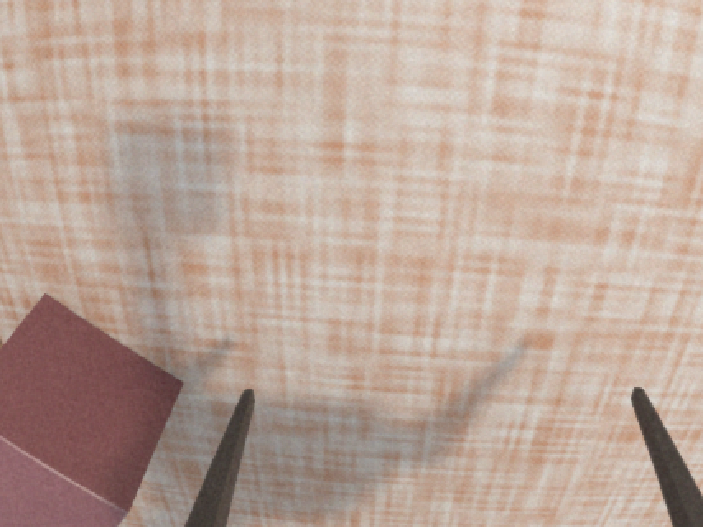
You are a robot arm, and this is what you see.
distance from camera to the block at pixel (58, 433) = 174 millimetres
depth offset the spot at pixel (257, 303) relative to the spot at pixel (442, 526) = -55 millimetres
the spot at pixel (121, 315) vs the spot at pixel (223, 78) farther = the spot at pixel (121, 315)
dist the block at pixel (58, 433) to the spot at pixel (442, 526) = 169 millimetres
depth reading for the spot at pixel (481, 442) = 225 millimetres
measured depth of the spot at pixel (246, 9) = 153 millimetres
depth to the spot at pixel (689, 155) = 158 millimetres
